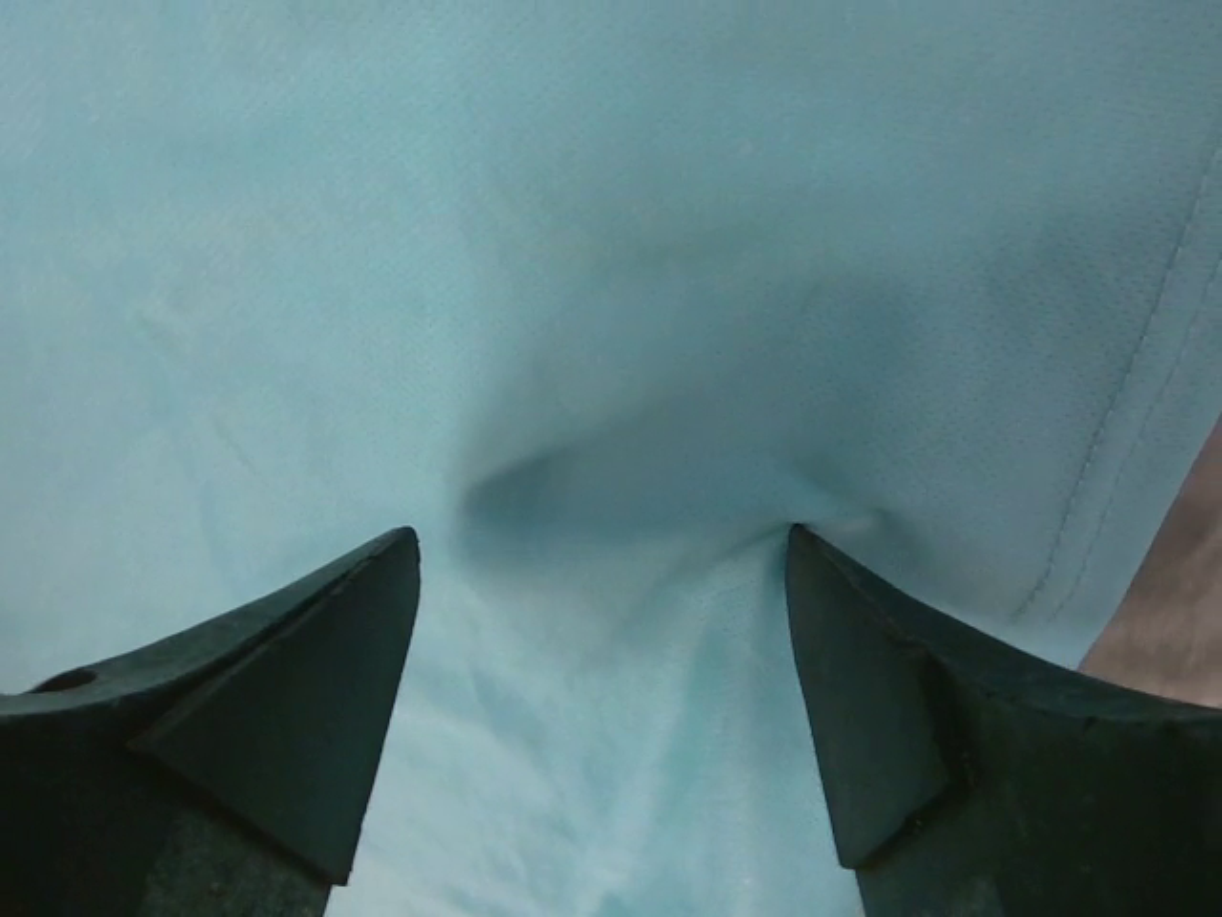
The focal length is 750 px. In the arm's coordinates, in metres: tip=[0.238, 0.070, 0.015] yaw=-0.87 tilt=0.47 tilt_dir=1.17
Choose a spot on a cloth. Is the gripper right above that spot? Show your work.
Cloth: pixel (592, 291)
Where the gripper would land: (611, 525)
Error right in the image ≈ -0.002 m
Error up in the image ≈ 0.049 m
Image right, in the arm's axes = (cos(yaw), sin(yaw)) = (cos(-0.87), sin(-0.87)) = (0.645, -0.764)
Image up, in the arm's axes = (-sin(yaw), cos(yaw)) = (0.764, 0.645)
Move = error right · image right + error up · image up = -0.002 · (0.645, -0.764) + 0.049 · (0.764, 0.645) = (0.036, 0.033) m
Goal = tip + move = (0.238, 0.070) + (0.036, 0.033) = (0.274, 0.103) m
Distance to move = √(0.036² + 0.033²) = 0.049 m
Lined up (within 0.02 m)? 0.049 ≥ 0.02, so no
